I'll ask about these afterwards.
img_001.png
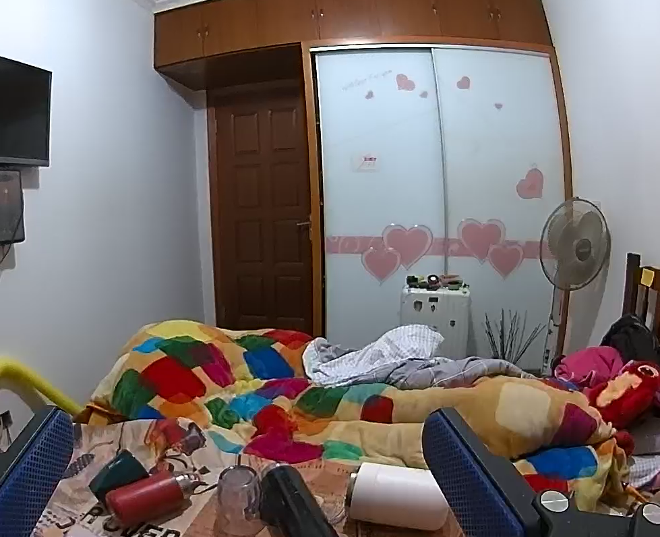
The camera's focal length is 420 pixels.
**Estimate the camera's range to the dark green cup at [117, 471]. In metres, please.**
Roughly 0.508 meters.

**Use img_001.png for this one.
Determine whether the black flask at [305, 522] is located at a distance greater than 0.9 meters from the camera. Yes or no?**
No.

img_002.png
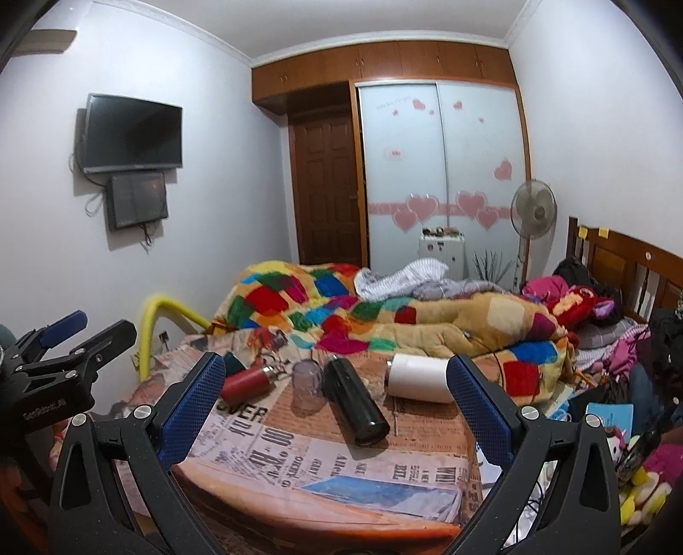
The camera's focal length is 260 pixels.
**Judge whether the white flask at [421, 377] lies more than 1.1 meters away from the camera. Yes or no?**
No.

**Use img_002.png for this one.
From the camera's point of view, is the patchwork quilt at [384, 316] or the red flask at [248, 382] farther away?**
The patchwork quilt.

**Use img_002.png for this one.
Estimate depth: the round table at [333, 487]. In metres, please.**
Roughly 0.305 meters.

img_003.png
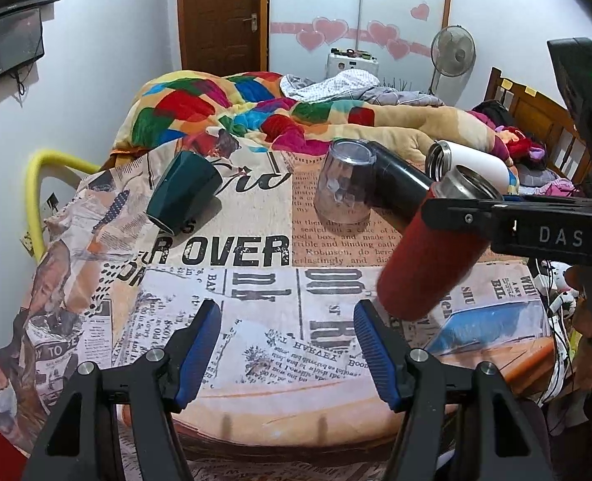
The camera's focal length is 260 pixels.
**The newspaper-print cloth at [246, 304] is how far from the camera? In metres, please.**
Roughly 0.232 meters.

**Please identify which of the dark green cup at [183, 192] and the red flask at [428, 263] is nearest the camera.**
The red flask.

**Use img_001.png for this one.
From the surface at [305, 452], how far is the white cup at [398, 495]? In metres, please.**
Roughly 0.404 meters.

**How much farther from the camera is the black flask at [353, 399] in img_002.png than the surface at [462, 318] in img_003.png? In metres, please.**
0.190 meters.

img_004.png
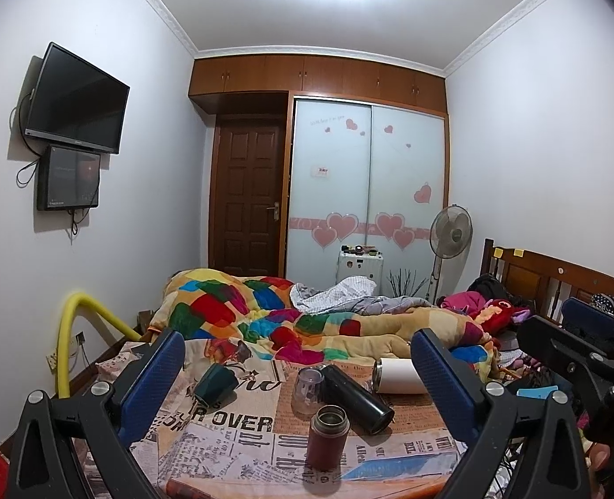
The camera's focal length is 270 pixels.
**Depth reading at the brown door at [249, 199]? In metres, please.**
Roughly 2.989 meters.

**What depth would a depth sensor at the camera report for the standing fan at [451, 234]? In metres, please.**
Roughly 1.873 meters.

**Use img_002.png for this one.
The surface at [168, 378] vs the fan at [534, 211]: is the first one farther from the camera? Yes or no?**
No.

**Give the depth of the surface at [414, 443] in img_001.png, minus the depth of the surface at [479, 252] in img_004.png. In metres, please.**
-1.014 meters.

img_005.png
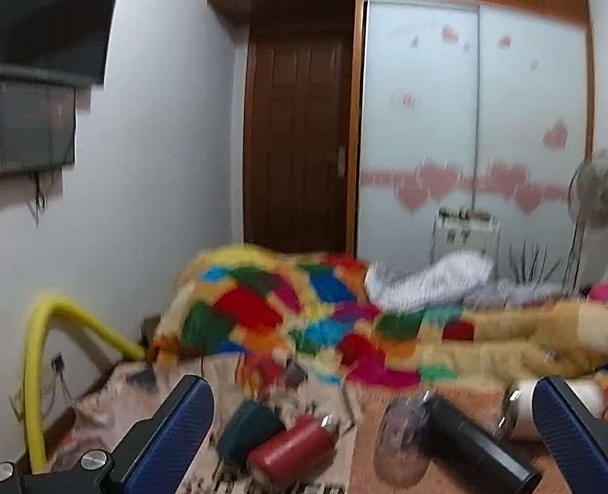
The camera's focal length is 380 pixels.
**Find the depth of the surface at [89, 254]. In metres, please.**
Roughly 1.440 meters.

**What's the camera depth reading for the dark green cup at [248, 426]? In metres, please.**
Roughly 0.444 meters.

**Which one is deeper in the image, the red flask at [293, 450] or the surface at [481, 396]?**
The surface at [481, 396].

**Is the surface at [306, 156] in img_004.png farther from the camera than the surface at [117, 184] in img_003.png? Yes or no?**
Yes.

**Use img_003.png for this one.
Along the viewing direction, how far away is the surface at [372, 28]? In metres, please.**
Roughly 1.453 meters.

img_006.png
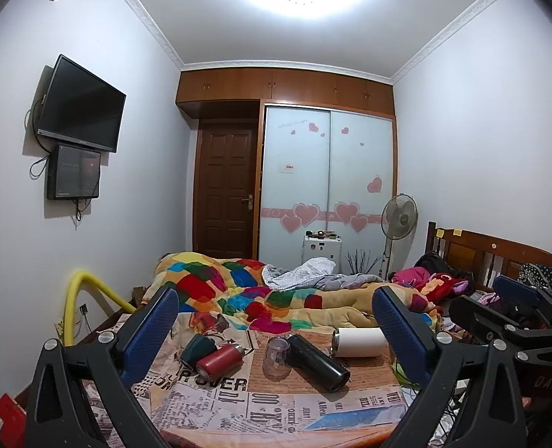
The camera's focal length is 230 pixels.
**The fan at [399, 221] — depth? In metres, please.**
Roughly 1.880 meters.

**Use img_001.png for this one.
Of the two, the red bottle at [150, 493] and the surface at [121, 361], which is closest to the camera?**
The red bottle at [150, 493].

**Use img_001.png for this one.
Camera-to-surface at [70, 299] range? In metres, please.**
Roughly 1.660 meters.

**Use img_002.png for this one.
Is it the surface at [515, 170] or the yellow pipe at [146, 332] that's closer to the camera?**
The yellow pipe at [146, 332].

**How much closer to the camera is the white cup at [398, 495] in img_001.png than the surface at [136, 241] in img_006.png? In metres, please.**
1.297 meters.

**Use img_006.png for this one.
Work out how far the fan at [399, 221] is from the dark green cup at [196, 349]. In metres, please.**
Roughly 1.940 meters.

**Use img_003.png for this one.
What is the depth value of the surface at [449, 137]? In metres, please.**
Roughly 0.596 meters.

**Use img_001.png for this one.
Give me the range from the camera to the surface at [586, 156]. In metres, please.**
Roughly 1.932 meters.

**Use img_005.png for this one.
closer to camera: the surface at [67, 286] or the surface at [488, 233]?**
The surface at [67, 286].

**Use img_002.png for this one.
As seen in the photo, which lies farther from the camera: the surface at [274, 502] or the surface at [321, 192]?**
The surface at [321, 192].

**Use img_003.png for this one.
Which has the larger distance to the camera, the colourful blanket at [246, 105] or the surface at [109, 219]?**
The colourful blanket at [246, 105].

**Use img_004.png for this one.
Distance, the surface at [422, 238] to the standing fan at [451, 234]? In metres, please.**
Roughly 0.535 meters.

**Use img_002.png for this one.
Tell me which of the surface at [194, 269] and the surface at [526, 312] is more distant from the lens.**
The surface at [194, 269].

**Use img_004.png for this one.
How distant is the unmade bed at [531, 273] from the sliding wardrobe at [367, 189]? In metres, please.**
Roughly 1.574 meters.

